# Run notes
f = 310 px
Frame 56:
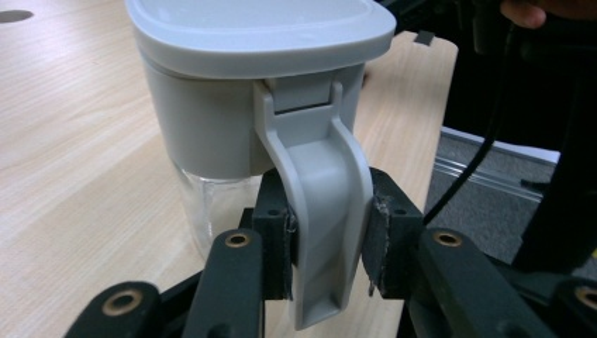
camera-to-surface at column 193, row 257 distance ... 154 mm.
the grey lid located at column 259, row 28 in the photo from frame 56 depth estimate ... 67 mm.
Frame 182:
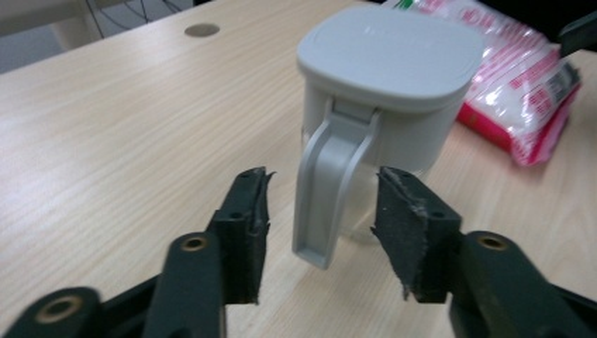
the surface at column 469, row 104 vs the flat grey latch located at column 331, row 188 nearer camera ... The flat grey latch located at column 331, row 188.
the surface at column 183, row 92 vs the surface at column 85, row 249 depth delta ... 129 mm.
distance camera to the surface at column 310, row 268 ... 183 mm.
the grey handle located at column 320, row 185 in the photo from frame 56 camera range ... 75 mm.
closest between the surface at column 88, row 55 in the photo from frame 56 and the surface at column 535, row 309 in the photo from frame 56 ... The surface at column 535, row 309 in the photo from frame 56.
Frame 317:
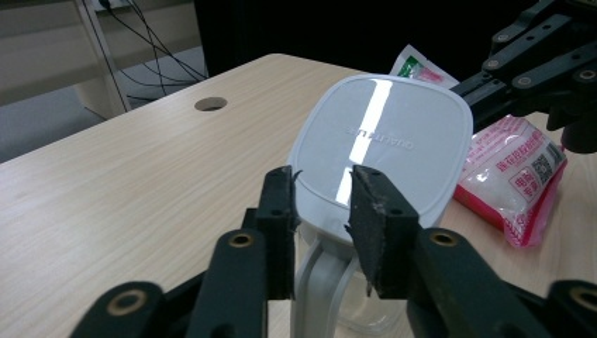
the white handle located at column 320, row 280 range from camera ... 134 mm.
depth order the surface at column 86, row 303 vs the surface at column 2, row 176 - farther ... The surface at column 2, row 176.
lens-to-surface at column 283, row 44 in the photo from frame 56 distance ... 63 mm.
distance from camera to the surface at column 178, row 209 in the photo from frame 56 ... 174 mm.
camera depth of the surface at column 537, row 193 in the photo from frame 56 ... 1046 mm.
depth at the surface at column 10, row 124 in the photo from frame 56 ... 218 mm.
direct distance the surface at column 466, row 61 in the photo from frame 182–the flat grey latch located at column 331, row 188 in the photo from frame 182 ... 78 mm.
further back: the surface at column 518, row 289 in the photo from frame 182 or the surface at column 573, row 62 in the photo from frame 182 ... The surface at column 573, row 62 in the photo from frame 182.
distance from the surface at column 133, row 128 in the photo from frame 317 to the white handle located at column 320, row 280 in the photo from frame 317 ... 385 mm.
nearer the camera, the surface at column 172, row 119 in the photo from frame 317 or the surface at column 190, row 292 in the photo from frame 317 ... The surface at column 190, row 292 in the photo from frame 317.
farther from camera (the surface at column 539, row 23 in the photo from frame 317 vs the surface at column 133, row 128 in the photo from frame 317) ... The surface at column 133, row 128 in the photo from frame 317.
